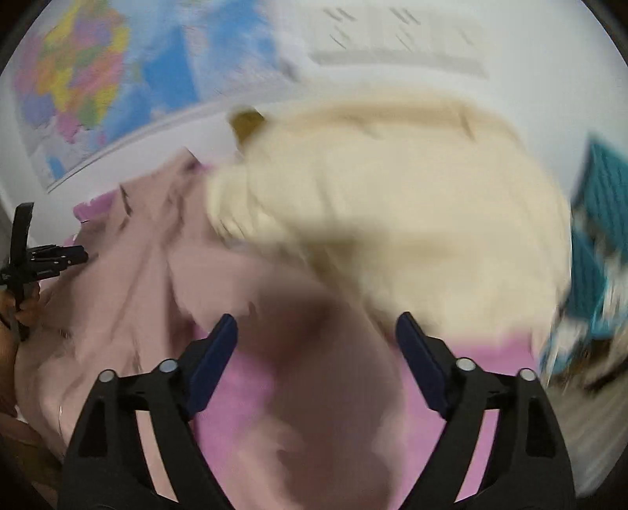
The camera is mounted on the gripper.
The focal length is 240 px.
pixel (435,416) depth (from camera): 13.9 centimetres
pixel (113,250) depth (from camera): 28.0 centimetres
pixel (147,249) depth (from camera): 27.1 centimetres
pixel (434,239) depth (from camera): 19.9 centimetres
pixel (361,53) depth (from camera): 27.7 centimetres
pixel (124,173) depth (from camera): 39.1 centimetres
